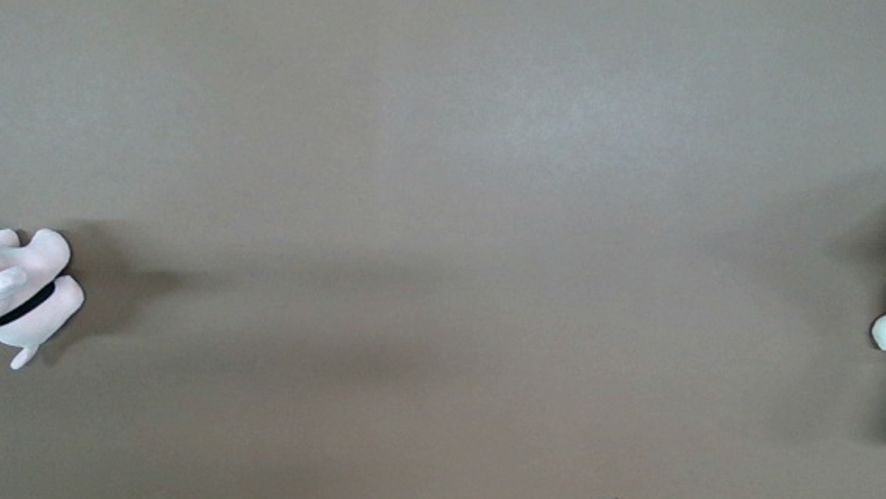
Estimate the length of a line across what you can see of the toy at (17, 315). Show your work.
True span ≈ 14.1 cm
Edges: (17, 233), (17, 368)
Apparent span = 368 - 233 = 135 px
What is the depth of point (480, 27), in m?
0.586
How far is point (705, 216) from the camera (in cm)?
61.1
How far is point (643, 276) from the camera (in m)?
0.624
